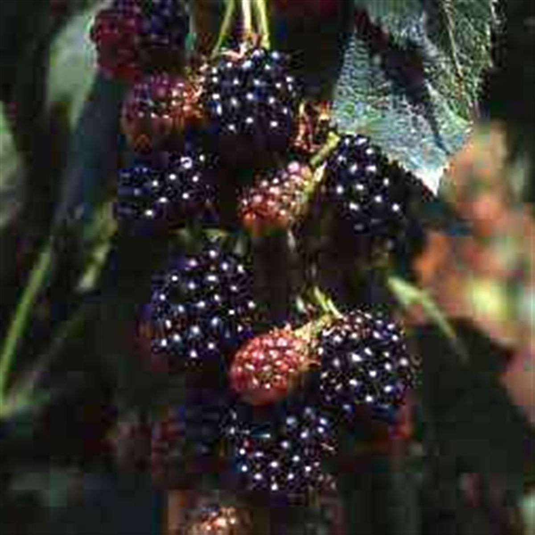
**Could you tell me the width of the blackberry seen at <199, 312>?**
2.0 cm.

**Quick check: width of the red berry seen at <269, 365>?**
1.6 cm.

